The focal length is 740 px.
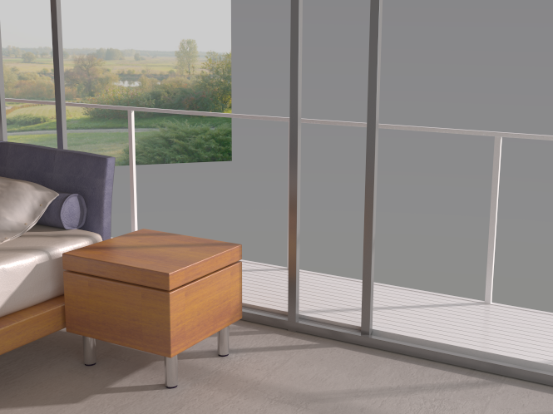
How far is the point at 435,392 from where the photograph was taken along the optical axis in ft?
10.9

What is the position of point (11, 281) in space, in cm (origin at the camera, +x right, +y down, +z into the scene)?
(-118, 33, 342)

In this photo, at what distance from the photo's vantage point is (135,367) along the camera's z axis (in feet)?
11.9

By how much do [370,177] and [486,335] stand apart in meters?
1.03

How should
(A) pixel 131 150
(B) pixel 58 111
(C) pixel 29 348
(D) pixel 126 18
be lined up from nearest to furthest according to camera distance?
(C) pixel 29 348, (B) pixel 58 111, (A) pixel 131 150, (D) pixel 126 18

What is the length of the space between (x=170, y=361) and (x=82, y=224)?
1039 millimetres

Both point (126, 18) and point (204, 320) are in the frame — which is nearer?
point (204, 320)

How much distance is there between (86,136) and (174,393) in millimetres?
21254

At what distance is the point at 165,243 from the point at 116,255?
0.92ft

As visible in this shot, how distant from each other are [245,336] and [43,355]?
101cm

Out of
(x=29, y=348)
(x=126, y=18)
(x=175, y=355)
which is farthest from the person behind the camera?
(x=126, y=18)

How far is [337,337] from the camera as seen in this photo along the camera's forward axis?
3915 mm

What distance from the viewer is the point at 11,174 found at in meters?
4.32

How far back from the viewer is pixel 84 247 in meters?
3.63

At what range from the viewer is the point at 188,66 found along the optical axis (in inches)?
955

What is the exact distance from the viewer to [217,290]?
355cm

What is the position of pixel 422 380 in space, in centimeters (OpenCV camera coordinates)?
(69, 82, 345)

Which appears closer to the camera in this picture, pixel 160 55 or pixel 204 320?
pixel 204 320

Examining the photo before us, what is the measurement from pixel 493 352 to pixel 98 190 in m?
2.20

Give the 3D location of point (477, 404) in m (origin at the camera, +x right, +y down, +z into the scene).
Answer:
(0.89, 0.87, 3.21)

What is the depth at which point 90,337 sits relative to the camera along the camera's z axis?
139 inches

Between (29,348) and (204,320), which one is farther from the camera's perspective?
(29,348)

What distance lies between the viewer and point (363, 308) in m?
3.84
